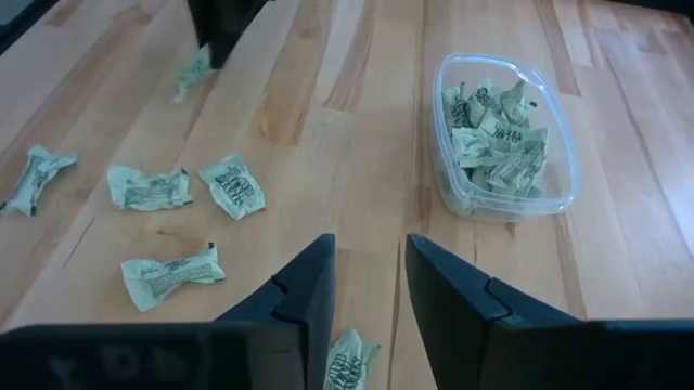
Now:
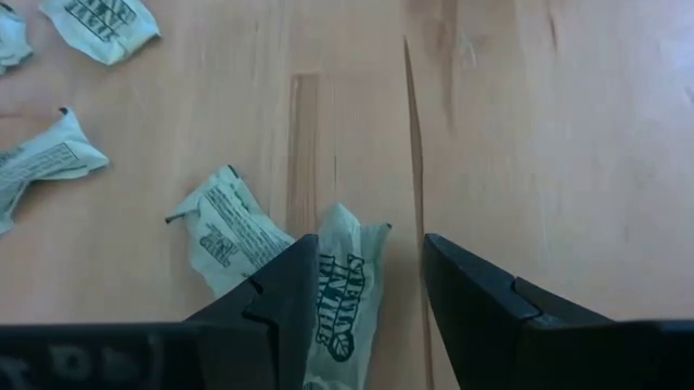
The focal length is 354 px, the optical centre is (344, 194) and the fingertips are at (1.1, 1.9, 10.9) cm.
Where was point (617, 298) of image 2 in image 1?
out of view
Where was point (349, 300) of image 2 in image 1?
[350, 383]
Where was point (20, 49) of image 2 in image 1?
[184, 196]
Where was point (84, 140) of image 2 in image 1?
[216, 262]
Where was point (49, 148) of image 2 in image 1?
[202, 265]
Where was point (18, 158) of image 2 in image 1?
[184, 267]
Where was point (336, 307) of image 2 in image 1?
[343, 385]
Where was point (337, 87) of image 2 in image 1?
[359, 261]
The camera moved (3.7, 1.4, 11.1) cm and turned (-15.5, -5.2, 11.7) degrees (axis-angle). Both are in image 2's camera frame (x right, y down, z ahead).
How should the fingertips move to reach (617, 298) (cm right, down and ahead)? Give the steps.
Same point in image 1: out of view, so can't triangulate
Depth ≈ 10.4 cm
Right of the camera ≈ 8.2 cm
Down from the camera ≈ 3.1 cm
From the fingertips = (right, down, depth) − fingertips = (8.2, 3.1, 10.4) − (1.1, 1.9, 10.9) = (7.1, 1.2, -0.5) cm
Between the fingers? no
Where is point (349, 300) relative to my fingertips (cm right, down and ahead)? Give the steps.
Same point in image 1: (350, 383)
Lens distortion: small
With the camera's turn undone = (350, 383) rotated by (15.5, 5.2, -11.7) degrees = (406, 267)
Disparity in x = 406 − 349 = 57 px
Pixels from centre = 406 − 344 = 62 px
Depth = (focal length × move right − pixels from centre × move ahead) / disparity = (354 × 3.7 − 62 × 11.1) / 57 = (1309.8 − 688.2) / 57 = 621.6 / 57 = 10.9 cm
Right of the camera = (x − centre x) × depth / focal length = (349 − 344) × 10.9 / 354 = 0.2 cm
Down from the camera = (y − centre y) × depth / focal length = (300 − 194) × 10.9 / 354 = 3.3 cm
From the fingertips = (right, down, depth) − fingertips = (0.2, 3.3, 10.9) − (1.1, 1.9, 10.9) = (-0.9, 1.4, 0.0) cm
Between the fingers? maybe
